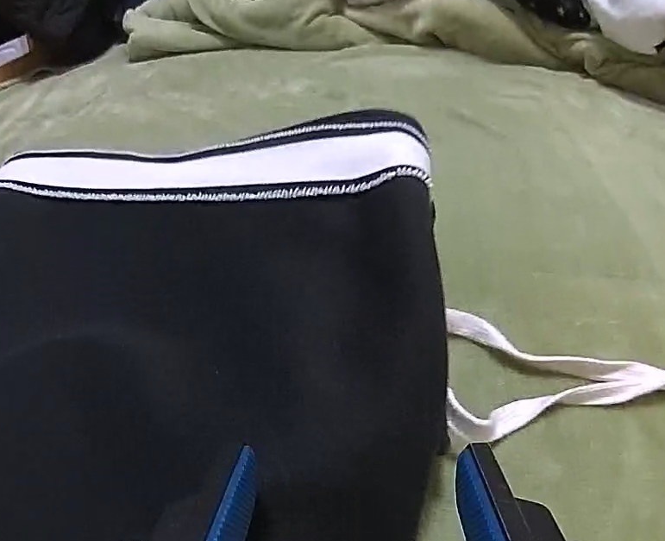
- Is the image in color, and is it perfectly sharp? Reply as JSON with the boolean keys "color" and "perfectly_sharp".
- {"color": true, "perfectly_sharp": false}
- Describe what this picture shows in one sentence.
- A black fabric item with a white stripe and pale straps lies on a soft green blanket, with the two blue-and-black tips of a gripper in front of it.
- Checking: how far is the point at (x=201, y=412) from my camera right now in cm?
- 17.4 cm.
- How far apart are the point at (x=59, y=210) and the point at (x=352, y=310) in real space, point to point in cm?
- 19.3 cm.
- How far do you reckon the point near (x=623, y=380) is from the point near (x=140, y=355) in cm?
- 20.9 cm.
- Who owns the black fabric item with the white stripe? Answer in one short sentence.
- The photo can't tell me who owns it.
